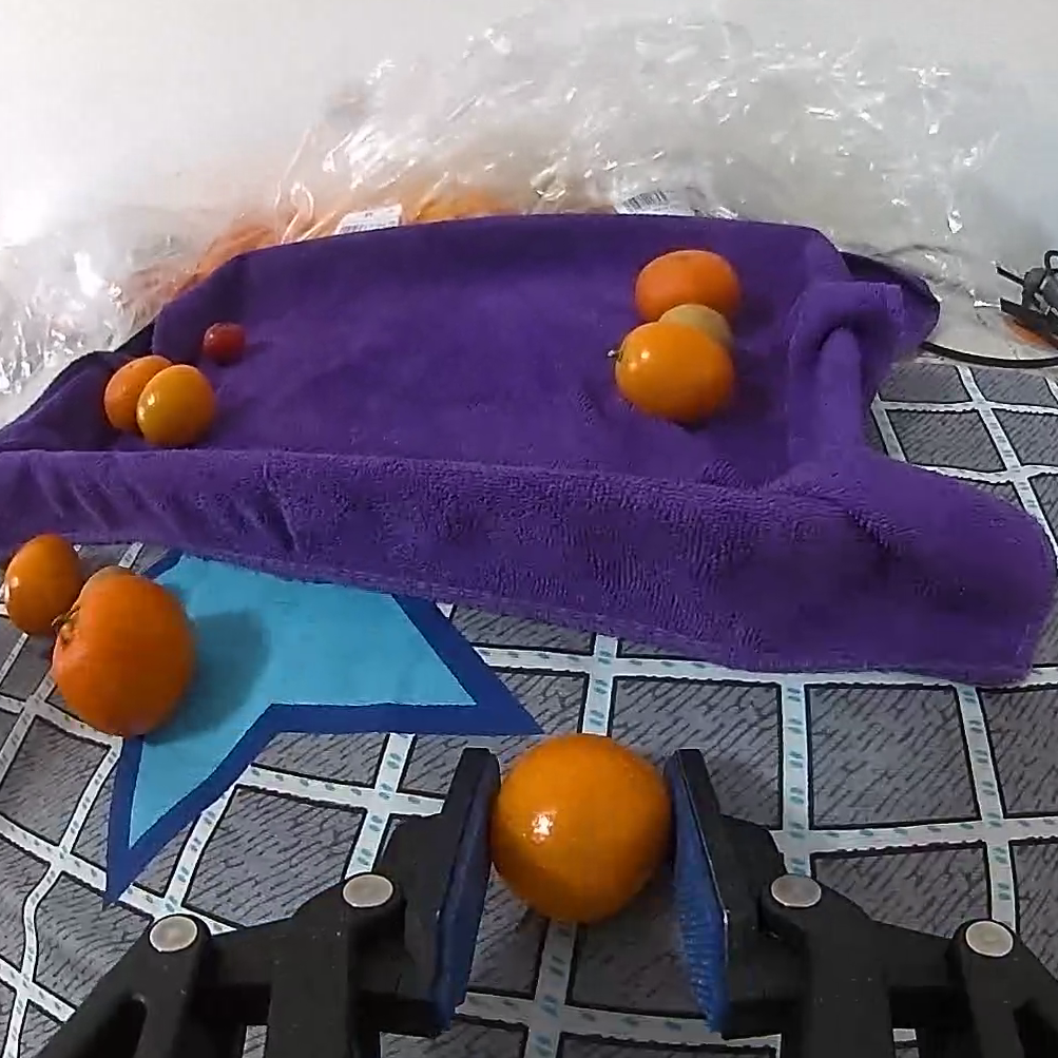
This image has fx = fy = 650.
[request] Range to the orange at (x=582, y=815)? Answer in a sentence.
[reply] Along the camera's viewing axis, the orange at (x=582, y=815) is 9.8 centimeters out.
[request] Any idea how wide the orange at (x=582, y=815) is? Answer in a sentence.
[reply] A grasp on the orange at (x=582, y=815) requires a jaw opening of about 2.9 centimeters.
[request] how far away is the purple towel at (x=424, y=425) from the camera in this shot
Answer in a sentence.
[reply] The distance between the lens and the purple towel at (x=424, y=425) is 20.9 centimeters.
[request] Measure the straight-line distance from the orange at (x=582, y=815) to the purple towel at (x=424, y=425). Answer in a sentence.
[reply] The straight-line distance between the orange at (x=582, y=815) and the purple towel at (x=424, y=425) is 15.4 centimeters.
